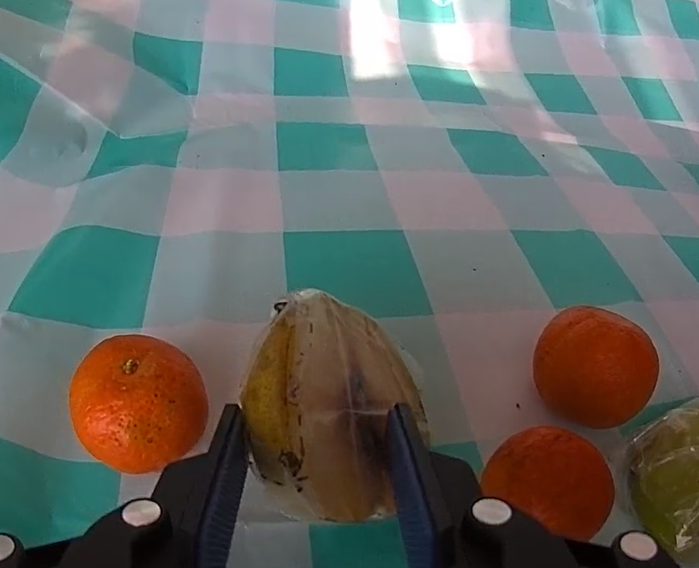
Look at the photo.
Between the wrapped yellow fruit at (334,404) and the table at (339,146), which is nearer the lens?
Looks like the wrapped yellow fruit.
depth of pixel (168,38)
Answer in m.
Pixel (168,38) sits about 0.339 metres away.
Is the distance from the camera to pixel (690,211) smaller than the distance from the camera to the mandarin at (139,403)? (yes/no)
No.
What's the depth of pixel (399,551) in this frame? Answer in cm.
Looks like 12.5 centimetres.
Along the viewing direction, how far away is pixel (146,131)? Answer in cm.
It's roughly 29.1 centimetres from the lens.
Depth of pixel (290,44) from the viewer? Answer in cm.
37.3 centimetres, roughly.
